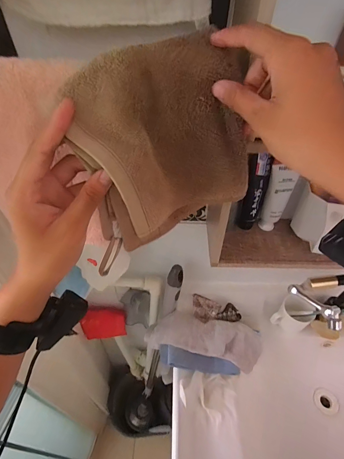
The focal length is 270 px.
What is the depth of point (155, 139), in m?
0.224
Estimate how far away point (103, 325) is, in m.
0.783
